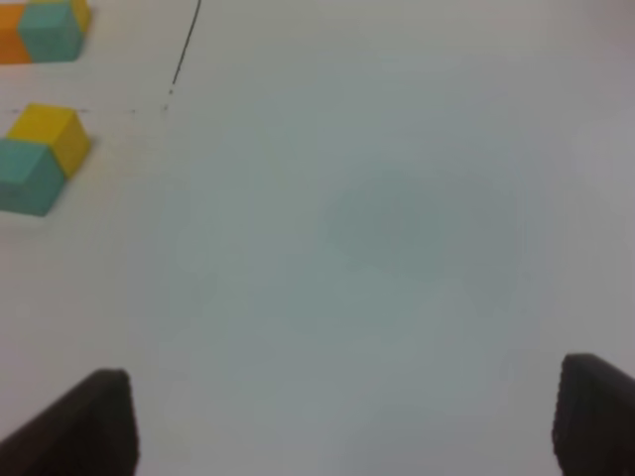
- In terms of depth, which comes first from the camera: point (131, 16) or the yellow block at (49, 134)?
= yellow block at (49, 134)
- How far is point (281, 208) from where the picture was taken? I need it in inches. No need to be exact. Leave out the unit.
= 17
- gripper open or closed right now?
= The gripper is open.
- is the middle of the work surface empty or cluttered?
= empty
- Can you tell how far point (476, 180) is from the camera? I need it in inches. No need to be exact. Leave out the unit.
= 18
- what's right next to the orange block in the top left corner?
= A teal block is right next to it.
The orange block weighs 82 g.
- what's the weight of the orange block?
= 82 g
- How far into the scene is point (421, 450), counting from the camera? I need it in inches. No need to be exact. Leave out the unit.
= 13
